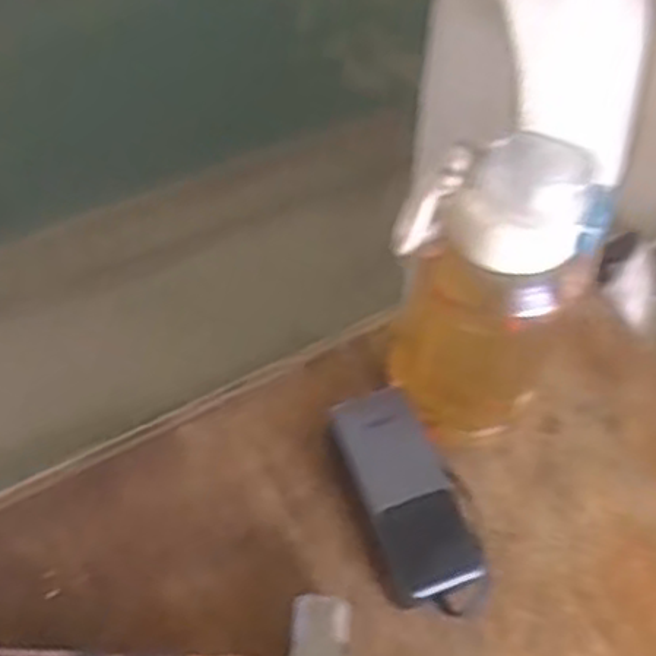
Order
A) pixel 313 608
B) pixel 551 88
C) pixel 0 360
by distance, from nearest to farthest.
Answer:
pixel 313 608 < pixel 551 88 < pixel 0 360

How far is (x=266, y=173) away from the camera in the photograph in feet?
6.115

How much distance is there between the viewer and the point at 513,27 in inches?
34.28

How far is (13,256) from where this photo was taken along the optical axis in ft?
5.575

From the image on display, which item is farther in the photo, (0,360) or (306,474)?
(0,360)

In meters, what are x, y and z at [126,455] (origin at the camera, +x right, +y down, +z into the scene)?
(-0.137, 0.086, 0.641)

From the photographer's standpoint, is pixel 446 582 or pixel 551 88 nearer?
pixel 446 582

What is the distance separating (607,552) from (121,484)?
0.323 metres

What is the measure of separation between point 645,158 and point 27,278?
1.098 m

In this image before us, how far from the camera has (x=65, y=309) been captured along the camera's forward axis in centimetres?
167.0

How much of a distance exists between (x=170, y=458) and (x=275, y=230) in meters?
1.159

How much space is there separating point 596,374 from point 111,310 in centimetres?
113.7

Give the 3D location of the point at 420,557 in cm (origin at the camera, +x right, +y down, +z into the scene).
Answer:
(5.5, 13.9, 57.7)

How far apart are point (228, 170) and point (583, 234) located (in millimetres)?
1438

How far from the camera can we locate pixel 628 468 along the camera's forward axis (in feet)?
2.184

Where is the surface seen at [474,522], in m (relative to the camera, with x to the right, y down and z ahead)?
(0.095, 0.127, 0.626)

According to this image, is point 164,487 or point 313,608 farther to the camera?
point 164,487

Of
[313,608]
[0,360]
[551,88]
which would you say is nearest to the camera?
[313,608]

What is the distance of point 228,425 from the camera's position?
663 mm

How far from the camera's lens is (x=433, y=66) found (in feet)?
3.295

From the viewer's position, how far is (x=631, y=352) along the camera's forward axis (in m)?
0.709

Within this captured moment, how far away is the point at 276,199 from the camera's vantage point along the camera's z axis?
71.48 inches

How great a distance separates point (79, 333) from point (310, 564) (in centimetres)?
112.1
